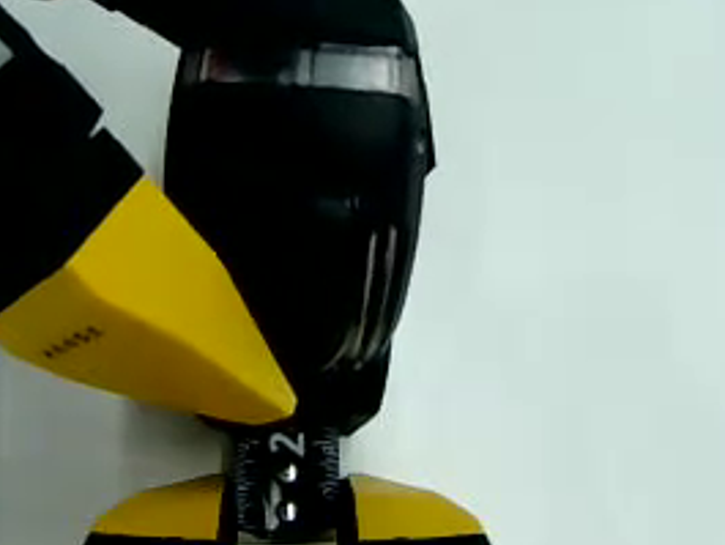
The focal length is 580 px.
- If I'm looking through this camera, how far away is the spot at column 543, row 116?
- 20.5 cm or so.
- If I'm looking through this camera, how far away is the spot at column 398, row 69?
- 8.7 cm or so.
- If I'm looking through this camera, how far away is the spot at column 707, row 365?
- 16.0 cm or so.
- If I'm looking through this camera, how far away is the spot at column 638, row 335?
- 16.3 cm or so.
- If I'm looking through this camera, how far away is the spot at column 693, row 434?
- 14.8 cm or so.
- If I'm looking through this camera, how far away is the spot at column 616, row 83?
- 22.2 cm or so.
